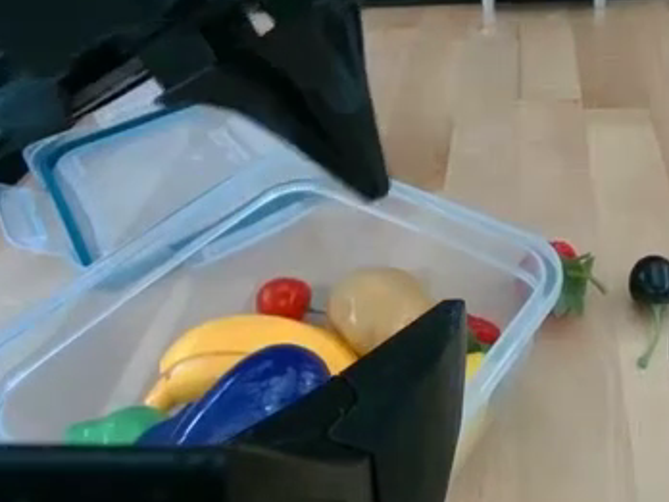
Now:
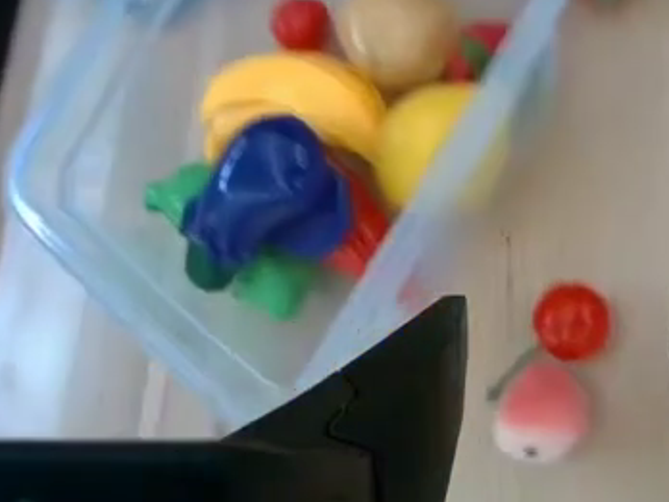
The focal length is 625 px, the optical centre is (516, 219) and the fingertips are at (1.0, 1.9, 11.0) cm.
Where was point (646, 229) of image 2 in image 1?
out of view
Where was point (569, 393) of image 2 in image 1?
out of view
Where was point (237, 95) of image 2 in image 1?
[213, 347]
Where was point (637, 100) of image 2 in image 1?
[583, 399]
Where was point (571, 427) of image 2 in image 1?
out of view
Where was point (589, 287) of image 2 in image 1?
out of view
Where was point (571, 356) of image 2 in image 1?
out of view
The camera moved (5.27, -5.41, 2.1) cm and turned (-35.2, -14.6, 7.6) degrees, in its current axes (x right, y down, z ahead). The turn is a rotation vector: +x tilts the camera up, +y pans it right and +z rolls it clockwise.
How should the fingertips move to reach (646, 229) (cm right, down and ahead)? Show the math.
In image 1: out of view, so can't triangulate
Estimated depth ≈ 21.5 cm
Right of the camera = (x − centre x) × depth ÷ focal length = (646 − 516) × 21.5 ÷ 625 = 4.5 cm
Down from the camera = (y − centre y) × depth ÷ focal length = (229 − 219) × 21.5 ÷ 625 = 0.3 cm
From the fingertips = (right, down, depth) − fingertips = (4.5, 0.3, 21.5) − (1.0, 1.9, 11.0) = (3.5, -1.6, 10.5) cm
Between the fingers? no
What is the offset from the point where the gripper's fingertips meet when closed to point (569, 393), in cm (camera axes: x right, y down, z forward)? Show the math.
In image 1: out of view, so can't triangulate
Estimated depth ≈ 18.9 cm
Right of the camera = (x − centre x) × depth ÷ focal length = (569 − 516) × 18.9 ÷ 625 = 1.6 cm
Down from the camera = (y − centre y) × depth ÷ focal length = (393 − 219) × 18.9 ÷ 625 = 5.3 cm
From the fingertips = (right, down, depth) − fingertips = (1.6, 5.3, 18.9) − (1.0, 1.9, 11.0) = (0.6, 3.4, 7.9) cm
Between the fingers? no
